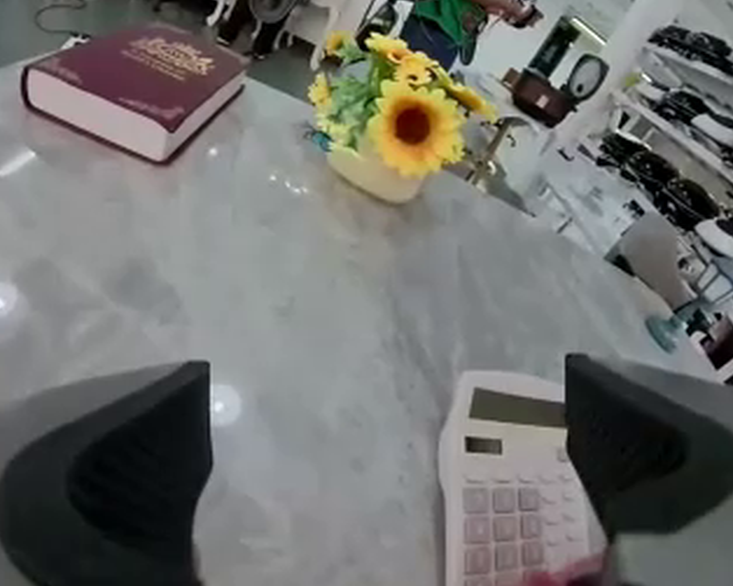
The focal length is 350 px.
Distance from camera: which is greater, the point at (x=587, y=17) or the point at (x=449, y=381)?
The point at (x=587, y=17).
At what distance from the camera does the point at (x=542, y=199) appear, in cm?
264cm.
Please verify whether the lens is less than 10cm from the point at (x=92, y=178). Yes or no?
No.
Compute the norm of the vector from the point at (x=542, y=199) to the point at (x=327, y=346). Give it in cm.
292cm.
